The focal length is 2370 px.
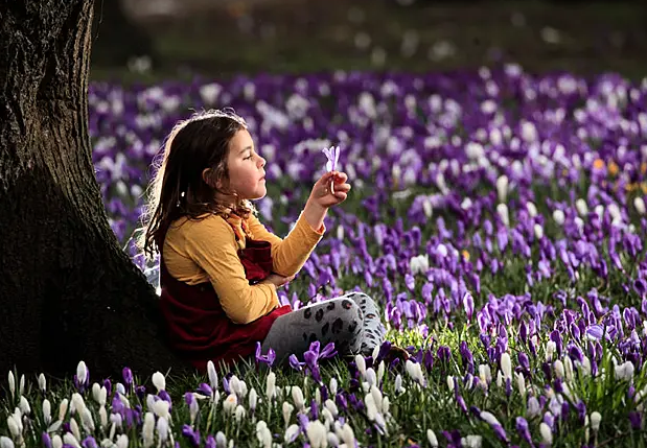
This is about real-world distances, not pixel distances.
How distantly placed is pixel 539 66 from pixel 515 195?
15065mm

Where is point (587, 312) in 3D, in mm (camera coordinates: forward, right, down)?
(10106, 1127, 379)

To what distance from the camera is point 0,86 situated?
917 centimetres

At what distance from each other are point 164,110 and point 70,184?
1414 cm

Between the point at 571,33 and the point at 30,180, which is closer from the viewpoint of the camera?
the point at 30,180

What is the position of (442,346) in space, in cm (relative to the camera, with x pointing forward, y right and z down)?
(913, 46, 47)

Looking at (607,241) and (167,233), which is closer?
(167,233)

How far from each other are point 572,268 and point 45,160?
382 centimetres

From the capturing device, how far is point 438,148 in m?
19.4

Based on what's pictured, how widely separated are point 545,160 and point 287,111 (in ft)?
20.3

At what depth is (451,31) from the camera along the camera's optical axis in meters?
37.6

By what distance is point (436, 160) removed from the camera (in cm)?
1911

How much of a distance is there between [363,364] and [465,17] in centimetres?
3126

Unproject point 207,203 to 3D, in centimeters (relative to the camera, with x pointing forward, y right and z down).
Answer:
(969, -47, -9)

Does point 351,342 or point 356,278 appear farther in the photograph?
point 356,278

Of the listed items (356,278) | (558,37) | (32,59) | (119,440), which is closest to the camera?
(119,440)

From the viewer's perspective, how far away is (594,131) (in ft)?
67.1

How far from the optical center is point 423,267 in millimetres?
12589

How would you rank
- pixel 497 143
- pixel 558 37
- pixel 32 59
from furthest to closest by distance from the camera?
pixel 558 37 > pixel 497 143 > pixel 32 59

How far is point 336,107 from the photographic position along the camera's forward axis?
80.8 ft

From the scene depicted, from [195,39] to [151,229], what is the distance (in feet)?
101

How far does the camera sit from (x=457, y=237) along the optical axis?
1437 centimetres

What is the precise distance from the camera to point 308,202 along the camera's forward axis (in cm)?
956
